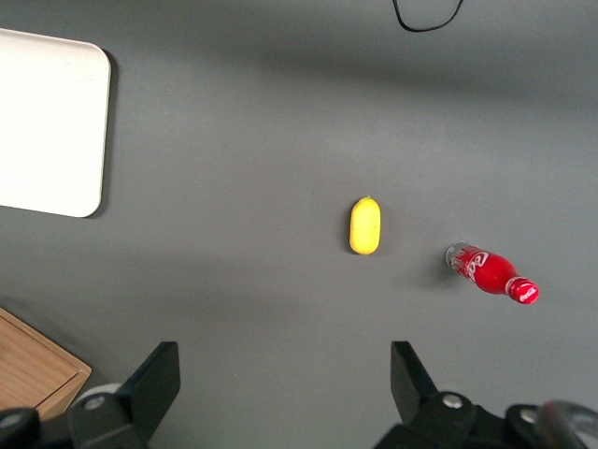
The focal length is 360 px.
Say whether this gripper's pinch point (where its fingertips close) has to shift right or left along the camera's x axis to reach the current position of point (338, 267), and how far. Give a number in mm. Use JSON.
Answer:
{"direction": "right", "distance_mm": 67}

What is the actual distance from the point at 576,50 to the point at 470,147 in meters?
0.208

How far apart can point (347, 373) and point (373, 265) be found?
193mm

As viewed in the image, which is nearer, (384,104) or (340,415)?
(384,104)

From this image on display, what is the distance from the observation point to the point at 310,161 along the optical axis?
562 millimetres

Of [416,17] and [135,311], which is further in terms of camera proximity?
[135,311]

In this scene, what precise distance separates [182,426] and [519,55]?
2.684ft

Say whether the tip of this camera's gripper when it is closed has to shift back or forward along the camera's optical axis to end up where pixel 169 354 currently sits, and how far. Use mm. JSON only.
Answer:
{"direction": "back", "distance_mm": 22}

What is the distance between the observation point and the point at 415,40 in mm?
538

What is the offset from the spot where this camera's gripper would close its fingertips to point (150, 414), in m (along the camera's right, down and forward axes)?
(-0.040, 0.009, -0.037)

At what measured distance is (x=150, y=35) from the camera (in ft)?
1.768

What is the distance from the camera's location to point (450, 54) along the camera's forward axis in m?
0.540

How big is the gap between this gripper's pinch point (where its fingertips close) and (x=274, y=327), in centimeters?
46.2

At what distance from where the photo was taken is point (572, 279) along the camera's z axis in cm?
58.6

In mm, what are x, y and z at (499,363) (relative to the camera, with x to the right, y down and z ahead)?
(333, 235, 606)

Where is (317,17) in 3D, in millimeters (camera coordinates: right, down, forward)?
(21, -310, 534)

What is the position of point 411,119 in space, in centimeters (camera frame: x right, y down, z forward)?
(16.7, -16.3, 55.3)

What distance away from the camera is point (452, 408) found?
91 millimetres

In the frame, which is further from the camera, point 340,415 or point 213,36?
point 340,415

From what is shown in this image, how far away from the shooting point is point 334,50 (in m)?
0.540

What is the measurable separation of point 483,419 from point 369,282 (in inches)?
19.61

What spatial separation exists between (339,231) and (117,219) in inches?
14.12

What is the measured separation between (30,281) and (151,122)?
337mm

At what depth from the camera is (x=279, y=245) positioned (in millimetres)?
581

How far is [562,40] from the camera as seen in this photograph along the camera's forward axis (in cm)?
53.6
